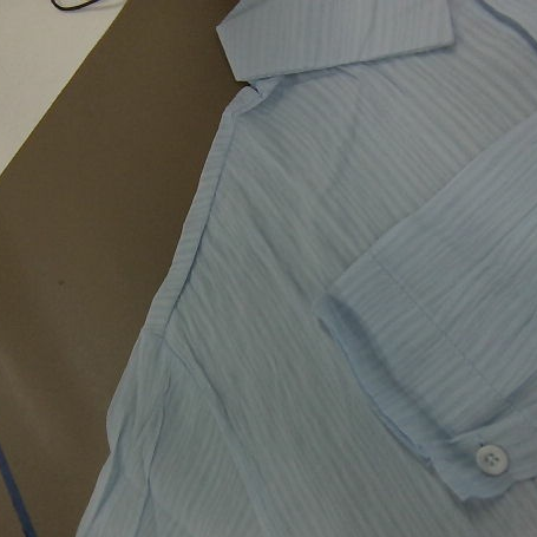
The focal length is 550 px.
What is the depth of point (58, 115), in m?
0.399
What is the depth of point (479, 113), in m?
0.251
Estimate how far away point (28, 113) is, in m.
0.588
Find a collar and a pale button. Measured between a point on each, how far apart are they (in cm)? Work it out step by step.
Collar: pixel (272, 38), depth ≈ 30.6 cm
Pale button: pixel (492, 459), depth ≈ 23.1 cm
Difference in the image plane ≈ 23.1 cm
Depth difference = 30.6 − 23.1 = 7.5 cm
Straight-line distance = √(difference in the image plane² + depth difference²) = √(23.1² + 7.5²) = 24.3 cm
